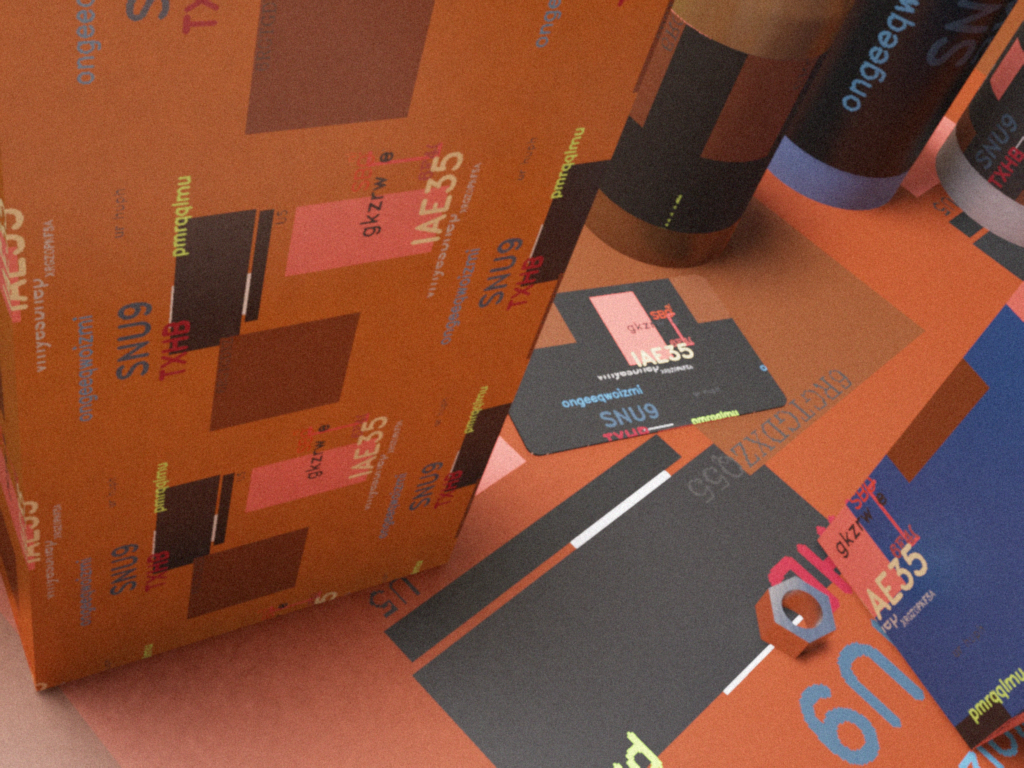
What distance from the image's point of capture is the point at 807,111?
15.95 inches

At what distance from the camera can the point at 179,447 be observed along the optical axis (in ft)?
0.653

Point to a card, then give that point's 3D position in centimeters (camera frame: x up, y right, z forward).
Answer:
(637, 366), at (0.5, 3.6, 34.2)

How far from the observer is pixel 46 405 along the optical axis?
0.577 ft

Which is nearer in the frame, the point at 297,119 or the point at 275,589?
the point at 297,119

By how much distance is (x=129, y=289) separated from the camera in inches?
6.53

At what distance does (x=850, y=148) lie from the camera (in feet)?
1.325

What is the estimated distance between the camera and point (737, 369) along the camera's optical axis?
35.3cm

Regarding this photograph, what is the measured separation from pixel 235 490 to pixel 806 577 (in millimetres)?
159

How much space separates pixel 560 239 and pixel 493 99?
39 mm

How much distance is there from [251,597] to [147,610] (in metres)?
0.023

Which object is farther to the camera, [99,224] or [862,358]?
[862,358]

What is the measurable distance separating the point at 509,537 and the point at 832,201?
0.198 metres

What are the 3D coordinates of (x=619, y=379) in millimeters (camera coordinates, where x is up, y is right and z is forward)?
(1, 30, 337)

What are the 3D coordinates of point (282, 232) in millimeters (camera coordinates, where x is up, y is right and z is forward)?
(22, -33, 172)

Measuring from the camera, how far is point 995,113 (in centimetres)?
42.3

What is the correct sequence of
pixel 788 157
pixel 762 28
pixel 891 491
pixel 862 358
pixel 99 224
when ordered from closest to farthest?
pixel 99 224 < pixel 891 491 < pixel 762 28 < pixel 862 358 < pixel 788 157

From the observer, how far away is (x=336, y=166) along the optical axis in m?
0.167
